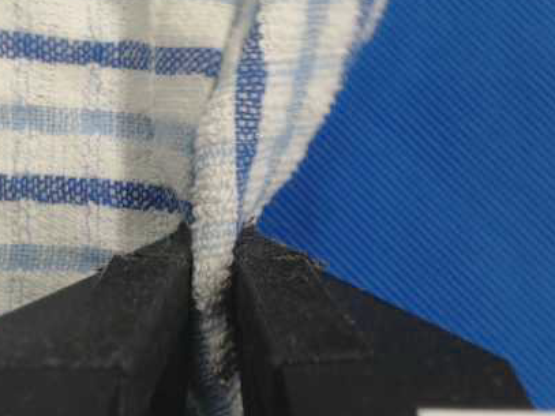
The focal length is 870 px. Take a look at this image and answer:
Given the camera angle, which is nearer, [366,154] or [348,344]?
[348,344]

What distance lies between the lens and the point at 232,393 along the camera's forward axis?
14.1 cm

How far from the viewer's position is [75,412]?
0.076 metres

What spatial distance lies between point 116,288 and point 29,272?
0.050 meters

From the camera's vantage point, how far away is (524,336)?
6.71 inches

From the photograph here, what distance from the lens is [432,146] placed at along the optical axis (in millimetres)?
167

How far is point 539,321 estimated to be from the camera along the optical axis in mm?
171

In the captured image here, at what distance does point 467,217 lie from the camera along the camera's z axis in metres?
0.169

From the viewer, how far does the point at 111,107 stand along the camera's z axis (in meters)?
0.156

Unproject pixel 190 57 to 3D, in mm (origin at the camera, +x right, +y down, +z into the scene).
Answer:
(-15, -26, 148)

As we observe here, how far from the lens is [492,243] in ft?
0.556

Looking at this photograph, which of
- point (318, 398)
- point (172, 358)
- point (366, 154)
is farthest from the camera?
point (366, 154)

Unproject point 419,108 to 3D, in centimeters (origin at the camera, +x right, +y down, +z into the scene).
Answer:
(2.7, -1.9, 16.7)

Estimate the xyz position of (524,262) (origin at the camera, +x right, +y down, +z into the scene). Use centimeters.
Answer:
(4.7, 1.0, 17.0)

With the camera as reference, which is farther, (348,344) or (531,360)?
(531,360)

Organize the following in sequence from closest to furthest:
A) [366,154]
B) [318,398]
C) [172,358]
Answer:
[318,398]
[172,358]
[366,154]

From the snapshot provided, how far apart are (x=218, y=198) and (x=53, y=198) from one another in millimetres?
38

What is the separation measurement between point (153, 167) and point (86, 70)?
0.021 metres

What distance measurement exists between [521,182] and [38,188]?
0.297 ft

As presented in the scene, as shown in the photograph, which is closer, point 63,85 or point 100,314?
point 100,314

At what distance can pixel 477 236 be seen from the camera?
0.169 metres

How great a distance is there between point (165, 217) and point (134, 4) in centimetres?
3.9

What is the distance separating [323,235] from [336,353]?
7.8 centimetres
